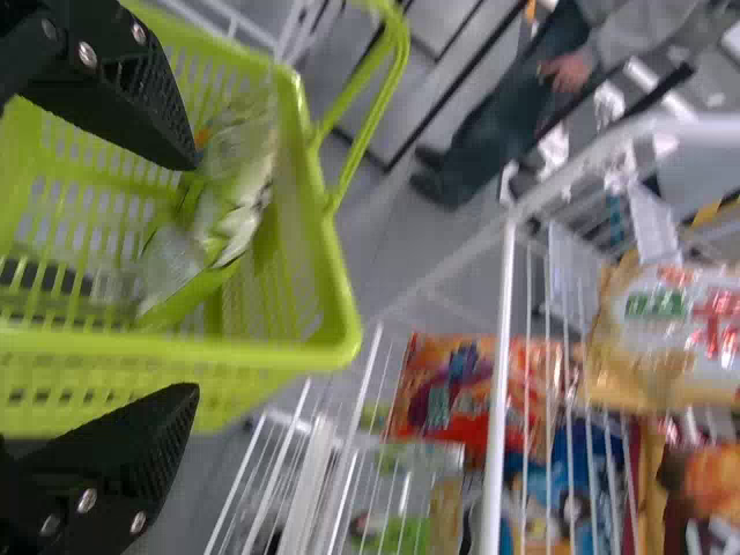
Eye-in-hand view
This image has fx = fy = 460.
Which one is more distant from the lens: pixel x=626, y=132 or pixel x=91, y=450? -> That would be pixel x=626, y=132.
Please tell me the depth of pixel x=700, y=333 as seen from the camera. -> I'd say 1.3 feet.
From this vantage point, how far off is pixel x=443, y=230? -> Pixel x=443, y=230 sits about 6.4 feet away.
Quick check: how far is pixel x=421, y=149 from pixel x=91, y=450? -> About 6.8 feet apart.
